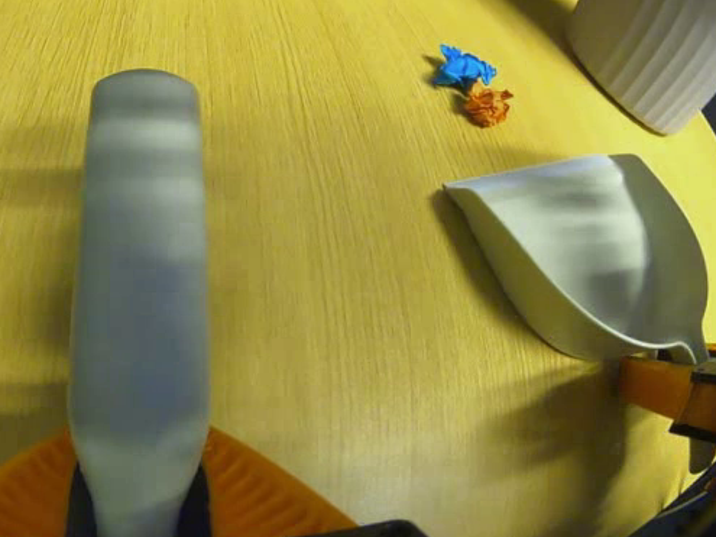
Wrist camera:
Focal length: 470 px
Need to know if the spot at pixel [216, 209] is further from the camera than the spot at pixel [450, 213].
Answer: No.
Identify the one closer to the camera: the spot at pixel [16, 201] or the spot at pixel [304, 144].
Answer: The spot at pixel [16, 201].
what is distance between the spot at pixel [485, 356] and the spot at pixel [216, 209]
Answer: Roughly 6.8 in.
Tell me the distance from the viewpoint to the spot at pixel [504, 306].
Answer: Roughly 10.5 in.
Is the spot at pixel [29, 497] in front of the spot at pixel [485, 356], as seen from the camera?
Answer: Yes.
